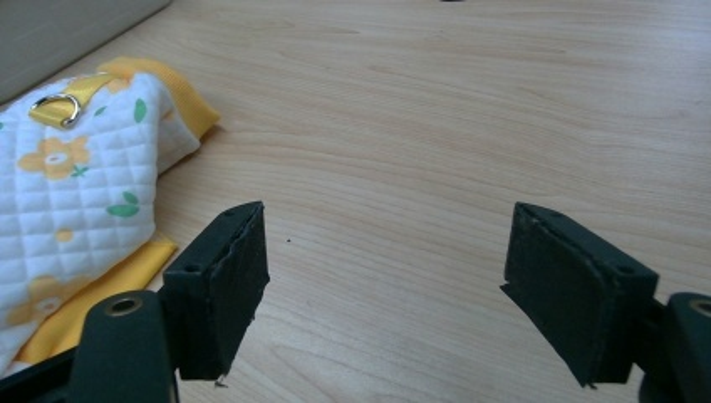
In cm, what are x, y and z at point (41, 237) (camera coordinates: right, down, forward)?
(-14.5, 1.7, 16.7)

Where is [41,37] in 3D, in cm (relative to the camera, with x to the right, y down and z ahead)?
(-29.1, -15.1, 33.6)

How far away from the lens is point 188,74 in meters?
0.33

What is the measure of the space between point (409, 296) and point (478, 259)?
39 millimetres

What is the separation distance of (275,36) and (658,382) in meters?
0.37

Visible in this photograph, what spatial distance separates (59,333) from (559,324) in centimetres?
21.2

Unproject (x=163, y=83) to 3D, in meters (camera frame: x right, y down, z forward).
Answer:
(-0.118, -0.073, 0.224)

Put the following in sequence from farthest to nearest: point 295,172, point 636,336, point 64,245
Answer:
1. point 295,172
2. point 64,245
3. point 636,336

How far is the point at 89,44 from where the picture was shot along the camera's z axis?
374 millimetres

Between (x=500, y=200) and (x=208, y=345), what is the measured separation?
170 millimetres

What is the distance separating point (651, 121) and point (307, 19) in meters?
0.30

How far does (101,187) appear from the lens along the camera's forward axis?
18.2 cm

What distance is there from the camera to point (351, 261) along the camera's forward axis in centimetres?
18.5

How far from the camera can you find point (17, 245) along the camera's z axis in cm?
16.3

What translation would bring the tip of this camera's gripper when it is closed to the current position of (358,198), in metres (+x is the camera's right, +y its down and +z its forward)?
(-0.007, -0.008, 0.098)

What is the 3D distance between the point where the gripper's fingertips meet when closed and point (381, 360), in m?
0.07

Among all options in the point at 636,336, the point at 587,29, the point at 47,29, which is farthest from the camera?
the point at 47,29

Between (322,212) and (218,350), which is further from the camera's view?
(322,212)

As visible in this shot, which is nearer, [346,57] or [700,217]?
[700,217]

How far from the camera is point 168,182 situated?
239mm

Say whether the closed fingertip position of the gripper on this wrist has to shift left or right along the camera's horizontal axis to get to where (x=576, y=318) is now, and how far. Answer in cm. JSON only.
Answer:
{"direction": "right", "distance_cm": 3.6}

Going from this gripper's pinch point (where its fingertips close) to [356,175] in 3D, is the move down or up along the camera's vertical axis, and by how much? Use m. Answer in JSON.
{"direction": "up", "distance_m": 0.022}

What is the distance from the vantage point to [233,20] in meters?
0.39

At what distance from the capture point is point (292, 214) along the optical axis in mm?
209

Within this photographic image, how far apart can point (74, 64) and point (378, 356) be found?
41.8 cm

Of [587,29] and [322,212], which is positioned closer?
[322,212]

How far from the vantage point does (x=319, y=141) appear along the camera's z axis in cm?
24.7
